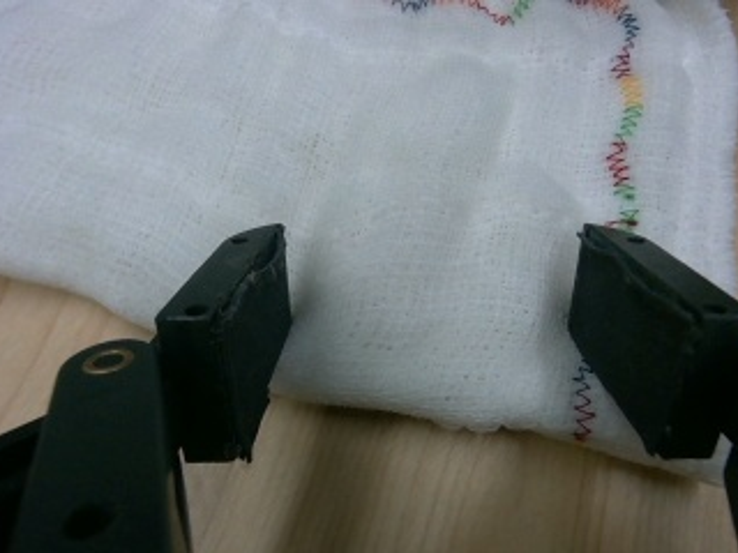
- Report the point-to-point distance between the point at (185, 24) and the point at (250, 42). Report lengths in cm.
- around 2.0 centimeters
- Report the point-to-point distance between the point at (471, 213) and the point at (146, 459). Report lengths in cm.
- around 7.3 centimeters
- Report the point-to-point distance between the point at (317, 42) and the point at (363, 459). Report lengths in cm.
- around 10.4 centimeters
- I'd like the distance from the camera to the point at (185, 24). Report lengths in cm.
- around 13.9 centimeters
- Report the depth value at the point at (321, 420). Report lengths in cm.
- around 10.0 centimeters
